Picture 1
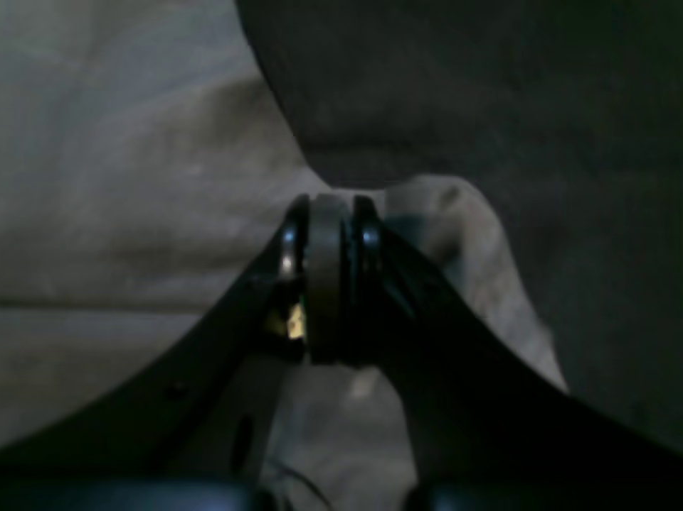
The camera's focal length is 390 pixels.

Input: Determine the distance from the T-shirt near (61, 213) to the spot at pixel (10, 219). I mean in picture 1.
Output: 0.019 m
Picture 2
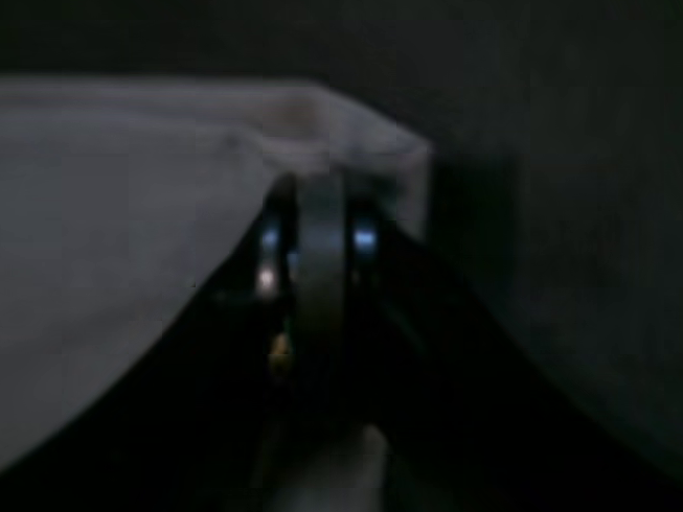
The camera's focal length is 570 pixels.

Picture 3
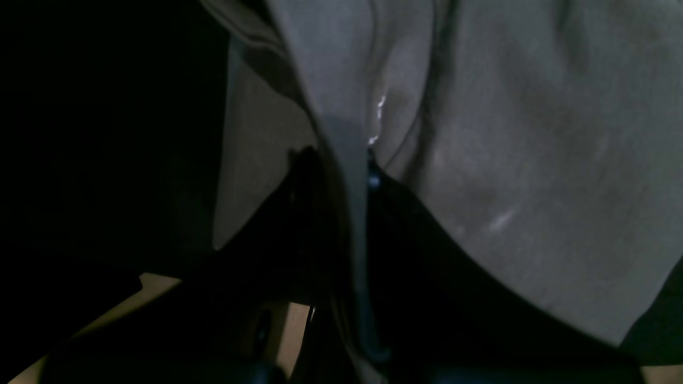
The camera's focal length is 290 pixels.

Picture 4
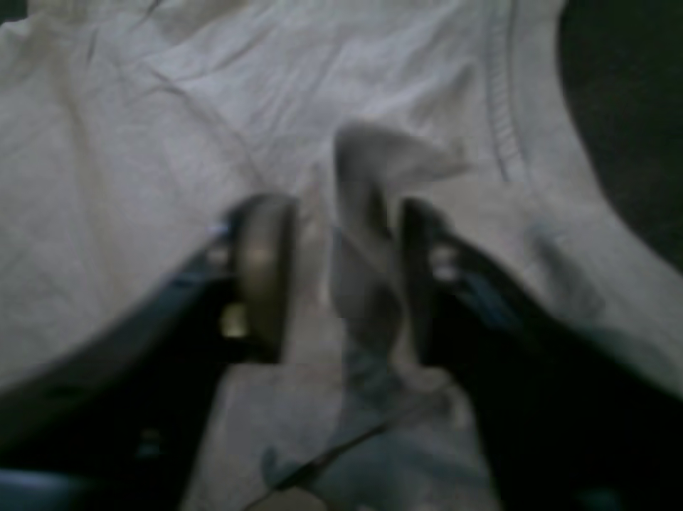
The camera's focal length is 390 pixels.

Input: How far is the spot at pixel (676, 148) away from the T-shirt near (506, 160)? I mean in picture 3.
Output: 0.075 m
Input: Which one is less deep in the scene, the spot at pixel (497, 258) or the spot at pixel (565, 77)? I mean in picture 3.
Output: The spot at pixel (565, 77)
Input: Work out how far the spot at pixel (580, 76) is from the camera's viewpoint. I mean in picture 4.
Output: 0.155 m
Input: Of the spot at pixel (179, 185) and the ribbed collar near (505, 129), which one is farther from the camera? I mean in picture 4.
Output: The spot at pixel (179, 185)
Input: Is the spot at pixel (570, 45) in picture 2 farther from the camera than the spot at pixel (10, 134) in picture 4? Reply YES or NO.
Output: NO
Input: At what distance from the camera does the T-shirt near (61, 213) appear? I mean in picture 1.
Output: 0.131 m
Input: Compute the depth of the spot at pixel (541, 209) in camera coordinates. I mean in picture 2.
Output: 0.125 m
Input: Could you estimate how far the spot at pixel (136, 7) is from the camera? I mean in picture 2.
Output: 0.127 m
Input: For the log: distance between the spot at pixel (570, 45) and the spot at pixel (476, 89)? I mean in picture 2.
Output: 0.020 m
